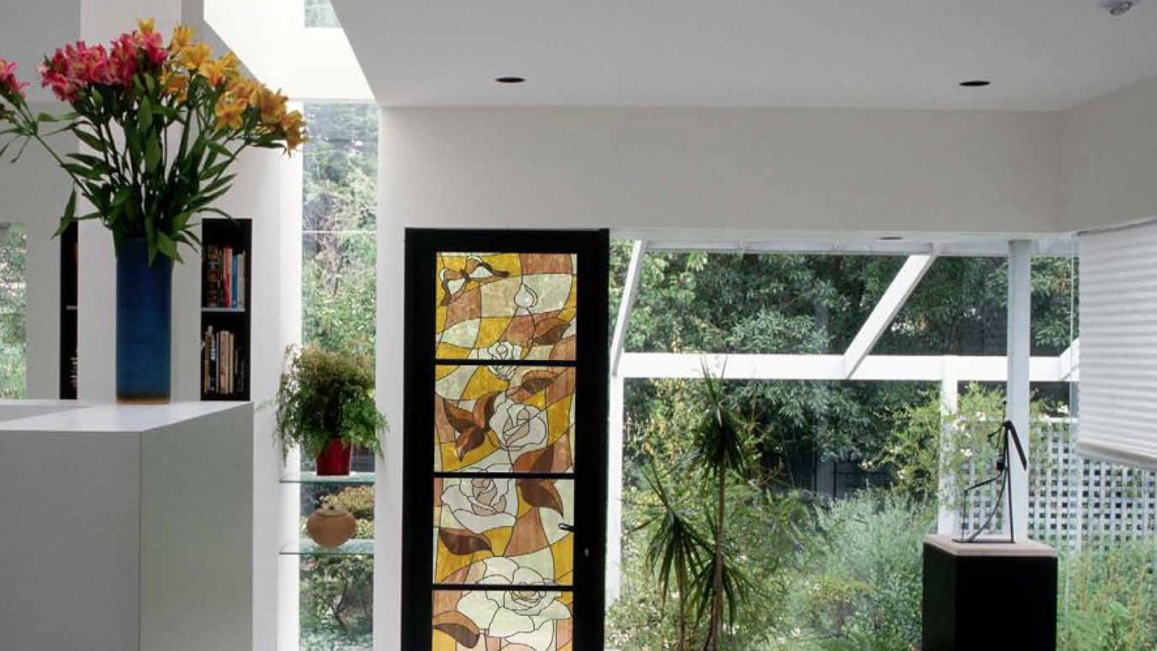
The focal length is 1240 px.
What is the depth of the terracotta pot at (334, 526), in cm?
534.0
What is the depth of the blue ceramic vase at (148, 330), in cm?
203.1
